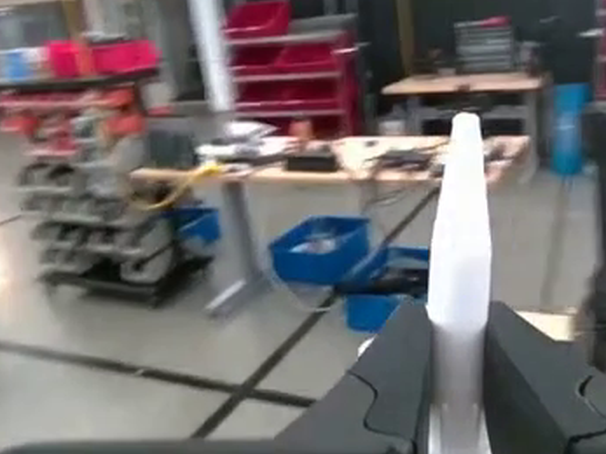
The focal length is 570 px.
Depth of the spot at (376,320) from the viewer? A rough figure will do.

263 centimetres

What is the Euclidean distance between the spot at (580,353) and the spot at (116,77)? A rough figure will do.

258 centimetres

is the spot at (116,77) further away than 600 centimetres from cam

Nope

